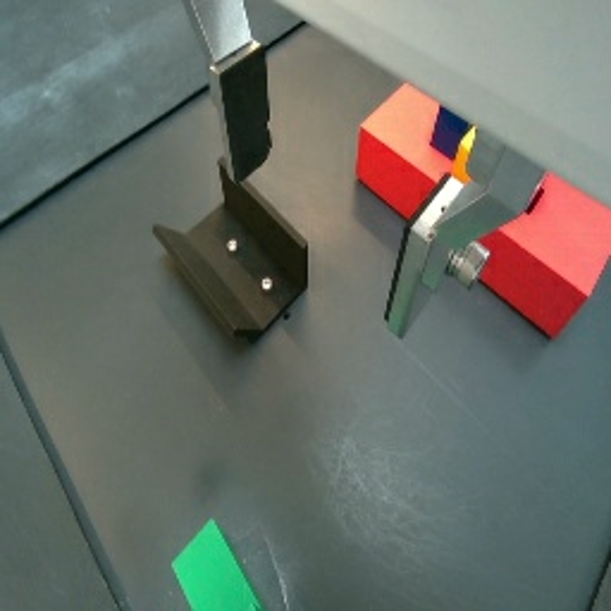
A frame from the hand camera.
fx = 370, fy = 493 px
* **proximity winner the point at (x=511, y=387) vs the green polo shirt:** not visible
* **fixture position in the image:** (x=235, y=258)
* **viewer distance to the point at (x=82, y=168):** 0.429 m
